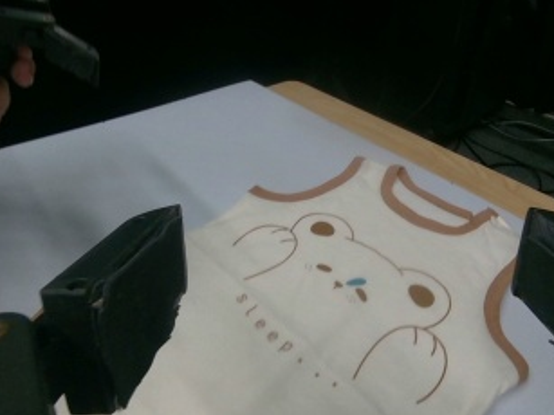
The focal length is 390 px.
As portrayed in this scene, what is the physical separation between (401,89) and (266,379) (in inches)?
61.28

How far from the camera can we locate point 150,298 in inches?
3.05

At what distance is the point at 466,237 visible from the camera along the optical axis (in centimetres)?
36.1

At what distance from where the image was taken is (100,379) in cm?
6.6

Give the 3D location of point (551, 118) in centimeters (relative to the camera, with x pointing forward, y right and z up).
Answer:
(194.0, 144.6, 47.3)

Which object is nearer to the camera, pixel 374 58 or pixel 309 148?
pixel 309 148

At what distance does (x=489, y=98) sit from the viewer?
181.7cm

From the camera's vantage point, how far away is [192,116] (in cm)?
57.7

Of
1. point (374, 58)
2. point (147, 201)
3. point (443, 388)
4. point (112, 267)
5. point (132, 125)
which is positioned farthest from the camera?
point (374, 58)

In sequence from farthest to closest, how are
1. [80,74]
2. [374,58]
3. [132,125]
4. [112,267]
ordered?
[374,58], [132,125], [80,74], [112,267]

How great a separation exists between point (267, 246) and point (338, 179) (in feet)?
0.42

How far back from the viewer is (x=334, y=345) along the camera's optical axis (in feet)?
0.91

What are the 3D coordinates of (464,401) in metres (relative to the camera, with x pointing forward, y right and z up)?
(0.243, 0.121, -0.125)

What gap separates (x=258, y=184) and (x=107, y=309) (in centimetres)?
37.7

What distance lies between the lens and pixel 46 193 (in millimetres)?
437

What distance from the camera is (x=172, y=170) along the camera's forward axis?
46.7cm

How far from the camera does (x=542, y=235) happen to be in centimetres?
7.8

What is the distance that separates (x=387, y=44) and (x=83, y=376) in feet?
5.46

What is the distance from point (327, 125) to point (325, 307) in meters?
0.32

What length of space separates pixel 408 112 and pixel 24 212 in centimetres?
153.0

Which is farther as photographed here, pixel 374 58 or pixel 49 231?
pixel 374 58

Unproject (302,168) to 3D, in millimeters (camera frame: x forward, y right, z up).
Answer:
(464, 31, 46)

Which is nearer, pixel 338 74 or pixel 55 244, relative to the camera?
pixel 55 244
